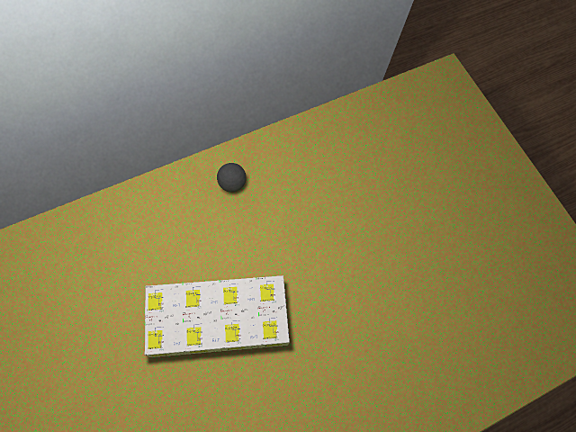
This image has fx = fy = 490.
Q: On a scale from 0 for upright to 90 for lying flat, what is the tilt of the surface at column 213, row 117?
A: Approx. 0°.
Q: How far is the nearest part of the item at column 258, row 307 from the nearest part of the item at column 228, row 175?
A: Approx. 0.176 m.
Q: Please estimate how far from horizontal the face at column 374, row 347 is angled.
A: Approx. 0°.
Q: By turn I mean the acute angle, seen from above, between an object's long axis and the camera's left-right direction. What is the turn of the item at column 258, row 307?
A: Approx. 5°.
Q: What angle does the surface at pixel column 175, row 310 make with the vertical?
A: Approx. 90°.
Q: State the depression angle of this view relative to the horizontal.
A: Approx. 69°.
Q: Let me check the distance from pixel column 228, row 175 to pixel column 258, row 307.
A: Approx. 0.253 m.
